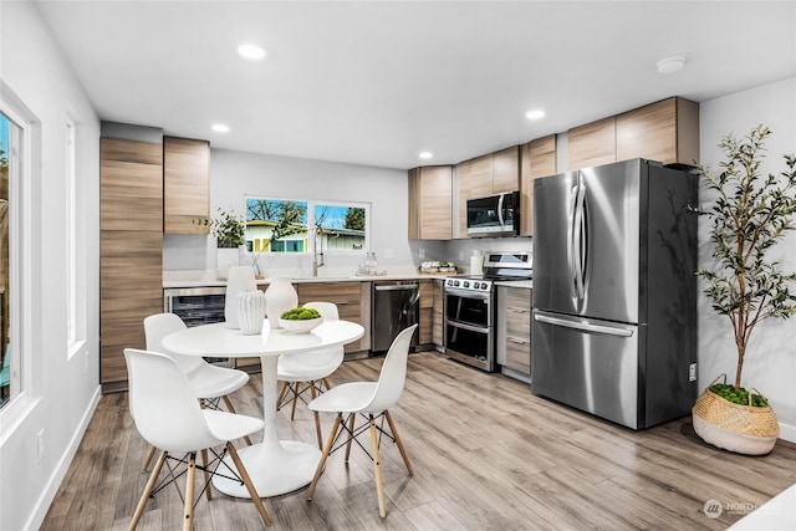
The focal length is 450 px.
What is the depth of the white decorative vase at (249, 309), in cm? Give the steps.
Edges: (251, 290), (251, 335)
Physical size ≈ 23.9 cm
Apparent size = 335 - 290 = 45 px
Depth = focal length * physical size / apparent size = 450 * 23.9 / 45 = 239.0 cm
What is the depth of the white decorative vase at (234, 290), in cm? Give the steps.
Edges: (243, 265), (237, 328)
Physical size ≈ 36.0 cm
Apparent size = sqrt((243 - 237)^2 + (328 - 265)^2) = 63 px
Depth = focal length * physical size / apparent size = 450 * 36.0 / 63 = 257.1 cm
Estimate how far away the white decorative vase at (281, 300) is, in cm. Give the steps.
Edges: (276, 278), (279, 328)
Physical size ≈ 29.6 cm
Apparent size = sqrt((279 - 276)^2 + (328 - 278)^2) = 50 px
Depth = focal length * physical size / apparent size = 450 * 29.6 / 50 = 266.4 cm
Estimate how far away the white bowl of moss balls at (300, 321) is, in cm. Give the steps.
Edges: (279, 323), (322, 317)
Physical size ≈ 23.5 cm
Apparent size = sqrt((322 - 279)^2 + (323 - 317)^2) = 43 px
Depth = focal length * physical size / apparent size = 450 * 23.5 / 43 = 245.9 cm
